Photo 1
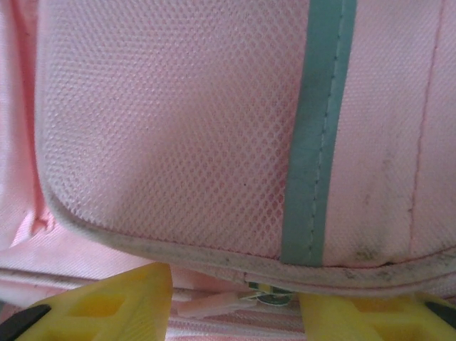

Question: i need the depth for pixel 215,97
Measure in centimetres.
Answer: 7.6

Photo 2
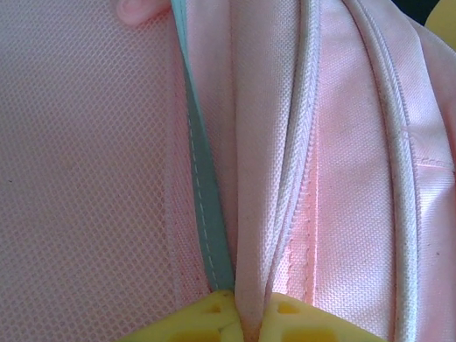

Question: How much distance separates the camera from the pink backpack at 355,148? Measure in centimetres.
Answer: 13.3

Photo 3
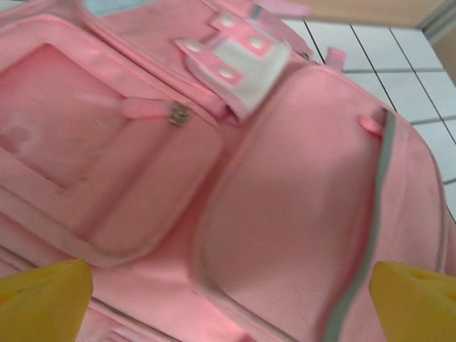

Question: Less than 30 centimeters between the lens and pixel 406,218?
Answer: yep

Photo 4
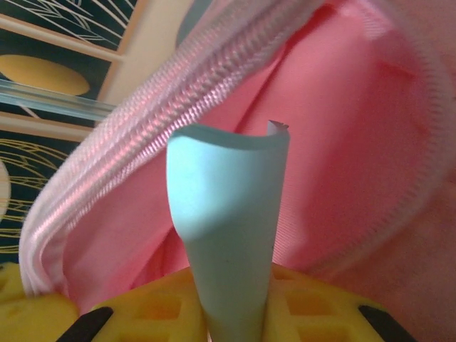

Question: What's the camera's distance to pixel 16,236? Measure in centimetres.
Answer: 64.3

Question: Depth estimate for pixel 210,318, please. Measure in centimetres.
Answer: 7.1

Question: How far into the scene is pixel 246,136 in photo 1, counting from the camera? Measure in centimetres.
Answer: 7.4

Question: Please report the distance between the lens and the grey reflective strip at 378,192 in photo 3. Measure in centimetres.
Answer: 19.7

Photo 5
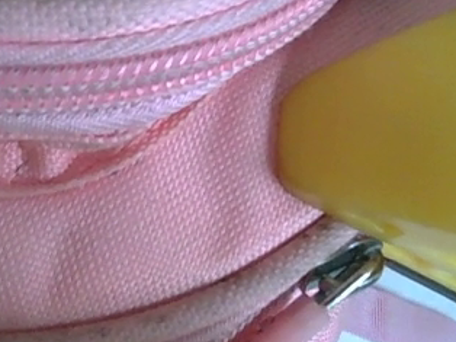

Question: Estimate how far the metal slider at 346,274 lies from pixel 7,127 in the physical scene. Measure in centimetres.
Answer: 5.1

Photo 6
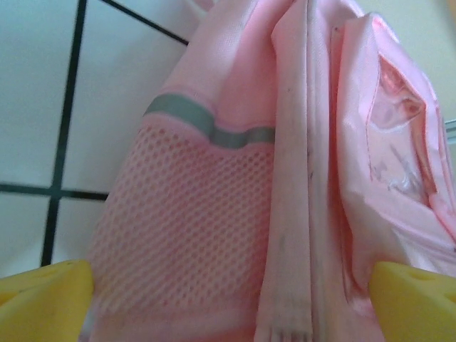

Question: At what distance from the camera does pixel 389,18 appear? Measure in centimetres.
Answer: 32.5

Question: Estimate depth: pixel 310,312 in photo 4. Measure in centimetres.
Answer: 7.4

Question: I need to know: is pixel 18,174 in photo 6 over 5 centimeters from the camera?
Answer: yep

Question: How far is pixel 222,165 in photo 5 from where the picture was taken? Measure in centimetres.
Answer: 7.6

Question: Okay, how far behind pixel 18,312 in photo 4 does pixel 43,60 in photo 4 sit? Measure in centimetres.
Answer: 46.5

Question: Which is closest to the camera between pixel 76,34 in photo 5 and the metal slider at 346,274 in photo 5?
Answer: pixel 76,34 in photo 5

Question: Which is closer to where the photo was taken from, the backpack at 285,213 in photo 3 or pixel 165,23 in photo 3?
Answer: backpack at 285,213 in photo 3

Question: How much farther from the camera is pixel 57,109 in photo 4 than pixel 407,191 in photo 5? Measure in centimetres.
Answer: 63.6

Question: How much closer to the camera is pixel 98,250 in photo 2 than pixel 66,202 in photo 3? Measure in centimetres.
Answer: 3.3

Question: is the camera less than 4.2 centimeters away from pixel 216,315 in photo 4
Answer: nope

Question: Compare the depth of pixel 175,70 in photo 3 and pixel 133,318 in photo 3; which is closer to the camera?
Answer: pixel 133,318 in photo 3

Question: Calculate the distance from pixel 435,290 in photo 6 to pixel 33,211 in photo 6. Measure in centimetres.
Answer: 13.4

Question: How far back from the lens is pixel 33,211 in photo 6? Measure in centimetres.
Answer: 10.9

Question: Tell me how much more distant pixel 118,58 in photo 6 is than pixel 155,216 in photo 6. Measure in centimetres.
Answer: 4.2

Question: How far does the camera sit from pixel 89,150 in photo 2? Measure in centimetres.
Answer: 13.1

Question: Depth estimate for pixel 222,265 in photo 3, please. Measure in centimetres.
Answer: 15.0

